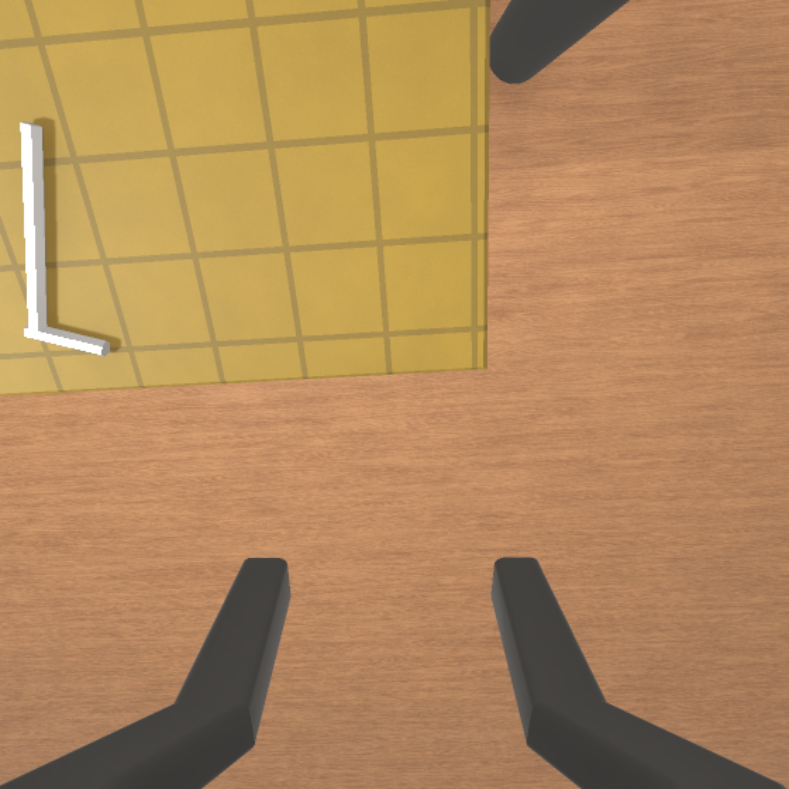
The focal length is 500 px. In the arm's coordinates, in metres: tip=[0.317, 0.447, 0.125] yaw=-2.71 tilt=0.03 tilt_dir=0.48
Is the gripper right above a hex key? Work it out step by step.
Hex key: pixel (38, 250)
Where the gripper would land: (400, 331)
Gap right in the picture ≈ -0.148 m
Gap up in the picture ≈ 0.034 m
Picture right, in the arm's axes = (cos(yaw), sin(yaw)) = (cos(-2.71), sin(-2.71)) = (-0.908, -0.418)
Picture up, in the arm's axes = (-sin(yaw), cos(yaw)) = (0.418, -0.908)
Move = gap right × picture right + gap up × picture up = -0.148 × (-0.908, -0.418) + 0.034 × (0.418, -0.908) = (0.149, 0.031) m
Goal = tip + move = (0.317, 0.447) + (0.149, 0.031) = (0.466, 0.478) m
Distance to move = √(0.149² + 0.031²) = 0.152 m
Lined up (within 0.02 m)? 0.152 ≥ 0.02, so no
